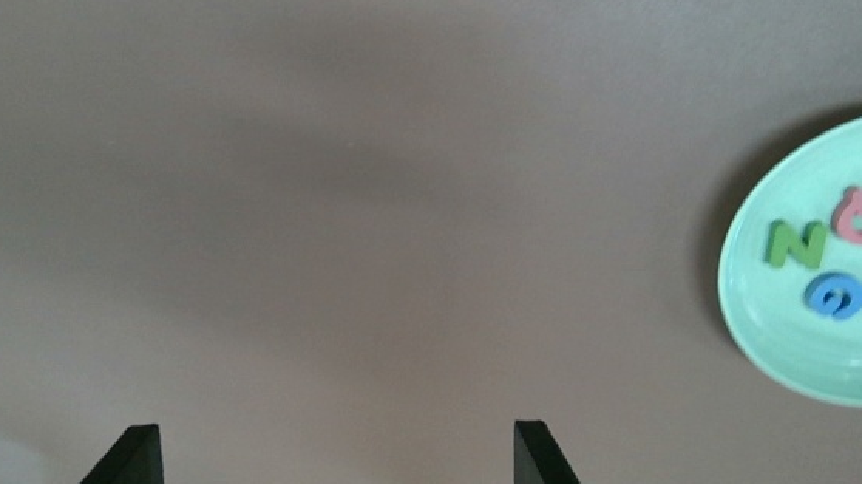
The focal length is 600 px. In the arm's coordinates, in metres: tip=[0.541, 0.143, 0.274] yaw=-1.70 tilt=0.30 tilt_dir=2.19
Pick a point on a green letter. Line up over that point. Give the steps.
Green letter: pixel (804, 249)
Spot straight below the gripper: (446, 176)
Gap right in the image ≈ 0.232 m
Gap up in the image ≈ -0.035 m
Image right, in the arm's axes = (cos(yaw), sin(yaw)) = (cos(-1.70), sin(-1.70)) = (-0.129, -0.992)
Image up, in the arm's axes = (-sin(yaw), cos(yaw)) = (0.992, -0.129)
Move = gap right * image right + gap up * image up = 0.232 * (-0.129, -0.992) + (-0.035) * (0.992, -0.129) = (-0.065, -0.226) m
Goal = tip + move = (0.541, 0.143) + (-0.065, -0.226) = (0.476, -0.083) m
Distance to move = sqrt((-0.065)^2 + (-0.226)^2) = 0.235 m
Lined up before the move (within 0.02 m)? 0.235 >= 0.02, so no
